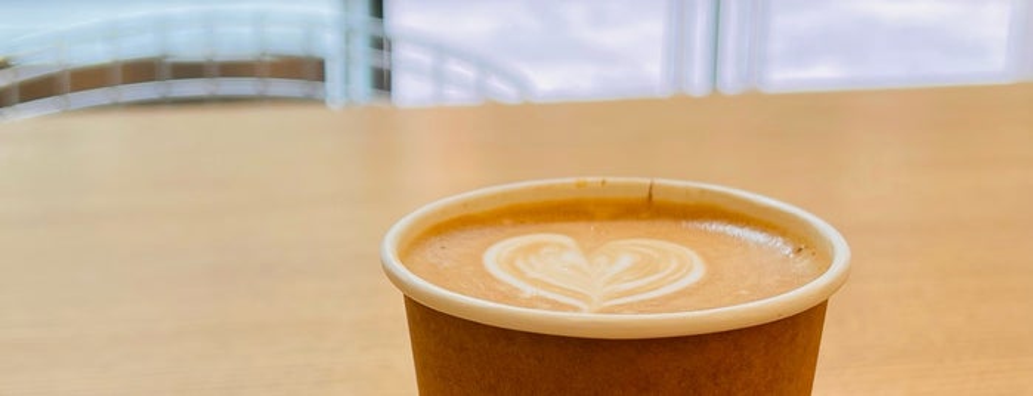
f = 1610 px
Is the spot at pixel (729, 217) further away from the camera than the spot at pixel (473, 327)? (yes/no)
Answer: Yes
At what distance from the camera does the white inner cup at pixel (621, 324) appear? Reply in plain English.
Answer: The distance between the lens and the white inner cup at pixel (621, 324) is 28.3 cm.
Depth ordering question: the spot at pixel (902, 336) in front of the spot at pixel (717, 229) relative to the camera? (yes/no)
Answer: No
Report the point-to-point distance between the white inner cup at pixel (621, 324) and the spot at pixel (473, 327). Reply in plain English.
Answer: The white inner cup at pixel (621, 324) and the spot at pixel (473, 327) sit about 2.9 cm from each other.
